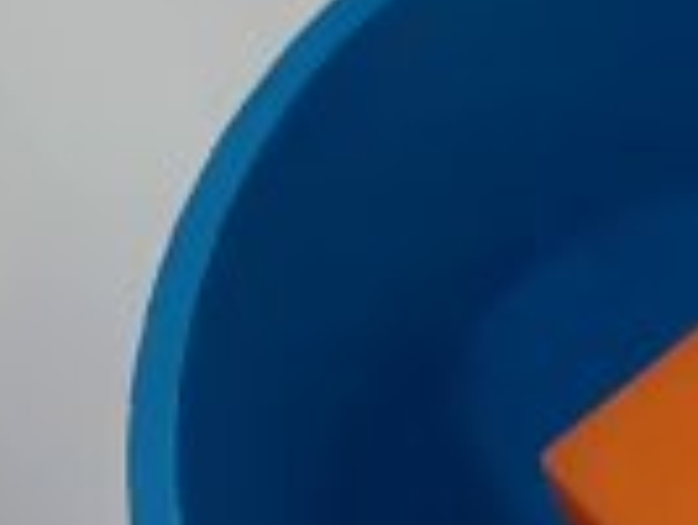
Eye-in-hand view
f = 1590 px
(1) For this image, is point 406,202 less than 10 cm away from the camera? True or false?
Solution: False
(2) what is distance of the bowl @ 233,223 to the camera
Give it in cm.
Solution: Depth: 20.9 cm.
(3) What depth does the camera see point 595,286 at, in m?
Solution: The depth is 0.287 m.
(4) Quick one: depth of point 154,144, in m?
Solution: It's roughly 0.345 m from the lens.
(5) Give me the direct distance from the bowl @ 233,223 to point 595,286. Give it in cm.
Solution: Around 9.9 cm.
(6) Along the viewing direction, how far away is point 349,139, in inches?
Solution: Its depth is about 8.9 in.
